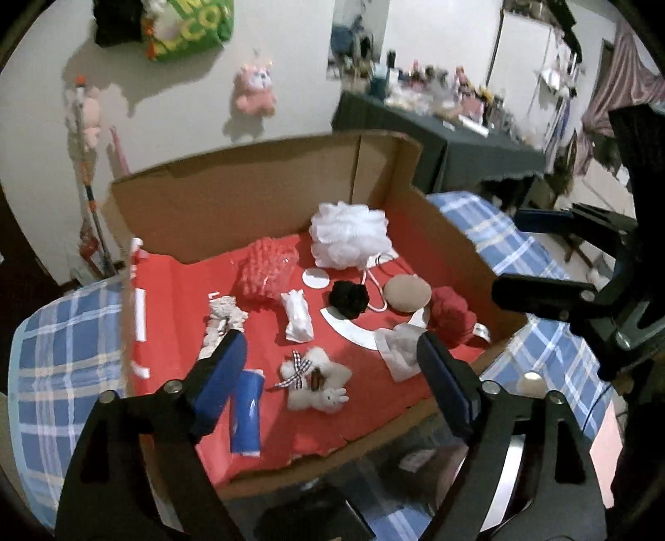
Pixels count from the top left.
Question: camera to the white cloth at (399, 345) distance pls
[centimeters]
Answer: Approx. 24.2 centimeters.

Question: Does the spot at (207, 260) sit beyond the 20 centimeters mark from the camera?
Answer: Yep.

Question: Work out how far the black scrunchie is from the camera's viewpoint. [centimeters]
Answer: Approx. 25.5 centimeters.

Question: Do you see a tan round sponge anywhere?
Answer: Yep.

